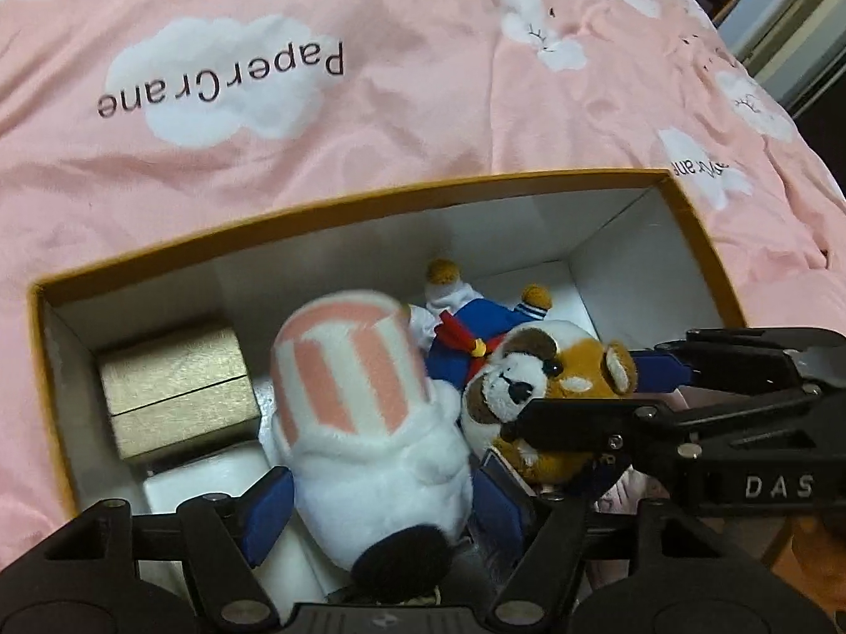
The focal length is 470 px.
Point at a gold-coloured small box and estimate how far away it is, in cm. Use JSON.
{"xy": [179, 391], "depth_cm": 16.3}
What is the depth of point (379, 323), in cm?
15.5
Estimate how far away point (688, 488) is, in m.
0.099
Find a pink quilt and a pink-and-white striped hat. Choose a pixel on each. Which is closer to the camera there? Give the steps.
Pink quilt: at (82, 104), depth ≈ 21.9 cm
Pink-and-white striped hat: at (346, 361), depth ≈ 14.7 cm
Compare the depths: 14.7 < 21.9
Closer to the camera: pink-and-white striped hat
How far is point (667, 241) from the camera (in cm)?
22.3
